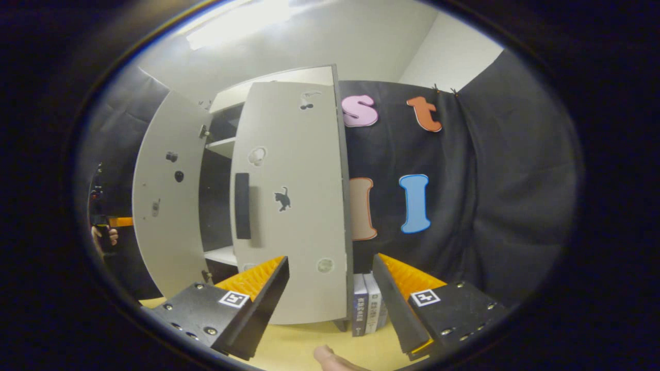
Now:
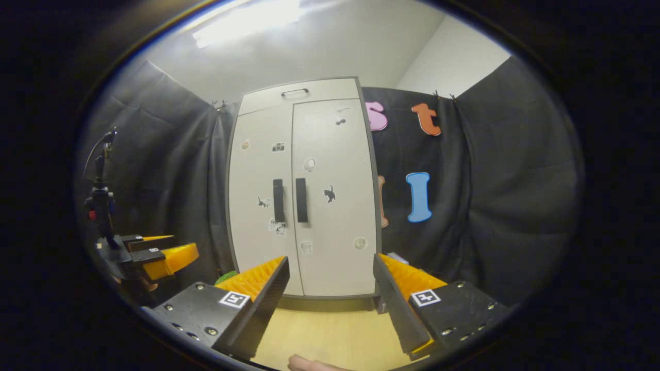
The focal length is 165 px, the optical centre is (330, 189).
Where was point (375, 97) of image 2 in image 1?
[364, 90]
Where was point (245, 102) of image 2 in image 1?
[217, 99]
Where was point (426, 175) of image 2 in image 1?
[423, 177]
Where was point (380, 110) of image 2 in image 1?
[370, 104]
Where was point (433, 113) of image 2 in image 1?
[432, 107]
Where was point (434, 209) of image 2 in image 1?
[433, 217]
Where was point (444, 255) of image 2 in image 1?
[443, 268]
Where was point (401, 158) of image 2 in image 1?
[393, 158]
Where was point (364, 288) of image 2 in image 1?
[334, 313]
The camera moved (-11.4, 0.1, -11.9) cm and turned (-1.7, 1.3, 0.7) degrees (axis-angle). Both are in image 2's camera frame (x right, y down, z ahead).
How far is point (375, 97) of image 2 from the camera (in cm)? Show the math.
Match in image 1: (364, 90)
Lens distortion: too large to triangulate
Depth by eye ~ 86.6 cm
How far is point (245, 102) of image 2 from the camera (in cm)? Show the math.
Match in image 1: (217, 99)
Lens distortion: too large to triangulate
Depth by eye ~ 57.9 cm
